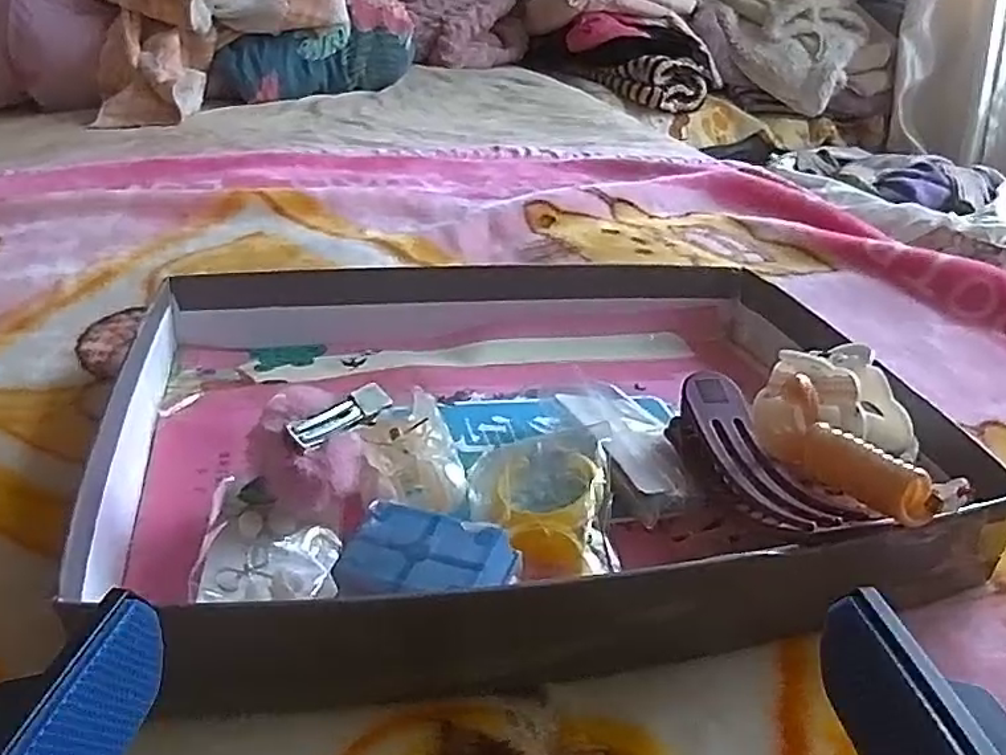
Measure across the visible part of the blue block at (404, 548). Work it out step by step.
True span ≈ 4.5 cm
Edge pixels: (340, 552), (508, 542)
Span in pixels = √((508 - 340)² + (552 - 542)²) = 168 px
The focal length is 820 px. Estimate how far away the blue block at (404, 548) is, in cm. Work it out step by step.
Depth = focal length × true span / span in pixels = 820 × 4.5 / 168 = 22.0 cm
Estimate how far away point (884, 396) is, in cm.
27.8
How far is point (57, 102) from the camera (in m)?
1.058
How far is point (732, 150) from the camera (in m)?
1.608
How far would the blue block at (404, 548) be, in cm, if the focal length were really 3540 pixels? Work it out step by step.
Depth = focal length × true span / span in pixels = 3540 × 4.5 / 168 = 94.8 cm
